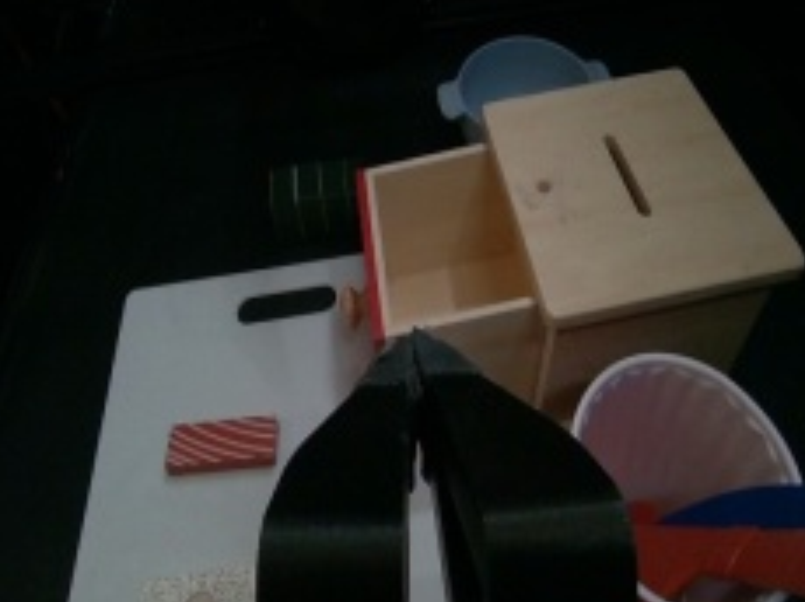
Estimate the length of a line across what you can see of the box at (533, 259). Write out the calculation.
Actual size: about 23.9 cm
Opposite edges: (370, 311), (761, 189)
Apparent size = sqrt((761 - 370)^2 + (311 - 189)^2) = 410 px
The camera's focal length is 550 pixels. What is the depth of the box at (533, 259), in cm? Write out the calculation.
Distance = focal length * actual size / apparent size = 550 * 23.9 / 410 = 32.1 cm
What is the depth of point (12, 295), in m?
0.472
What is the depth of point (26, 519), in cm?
36.4
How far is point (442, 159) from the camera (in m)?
0.381
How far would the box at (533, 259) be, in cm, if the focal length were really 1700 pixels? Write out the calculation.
Distance = focal length * actual size / apparent size = 1700 * 23.9 / 410 = 99.1 cm
